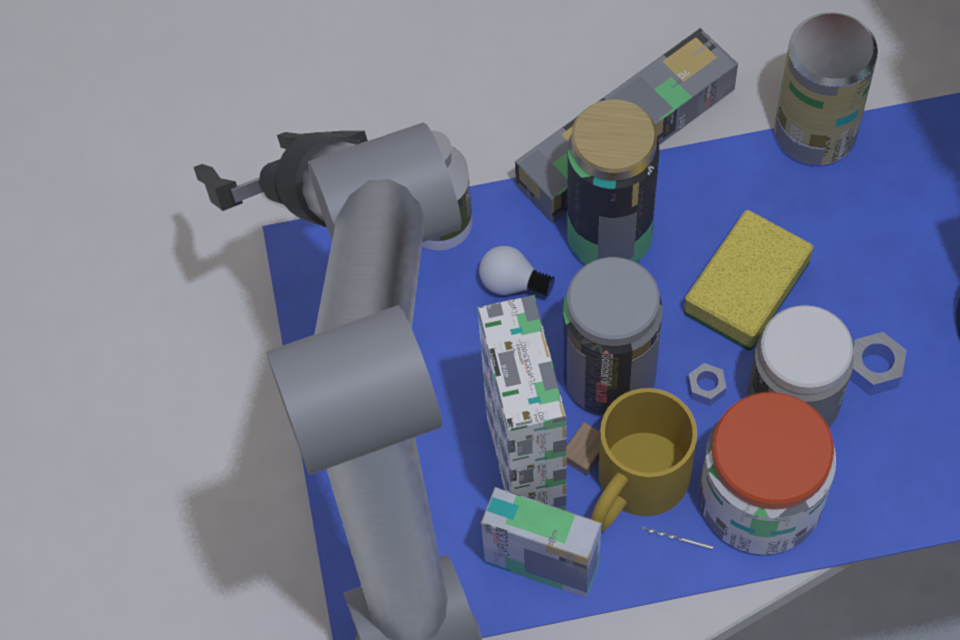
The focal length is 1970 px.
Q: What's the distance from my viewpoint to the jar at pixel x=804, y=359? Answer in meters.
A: I'd say 1.37 m.
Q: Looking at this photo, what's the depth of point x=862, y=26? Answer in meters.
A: About 1.47 m.
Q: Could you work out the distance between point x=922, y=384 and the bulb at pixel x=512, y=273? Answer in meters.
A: ~0.32 m
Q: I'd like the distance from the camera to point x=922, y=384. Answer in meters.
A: 1.47 m from the camera.
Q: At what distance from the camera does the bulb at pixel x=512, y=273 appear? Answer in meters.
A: 1.49 m, roughly.
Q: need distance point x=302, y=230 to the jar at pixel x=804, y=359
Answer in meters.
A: Estimated: 0.42 m.
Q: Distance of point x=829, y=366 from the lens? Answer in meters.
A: Approximately 1.37 m.
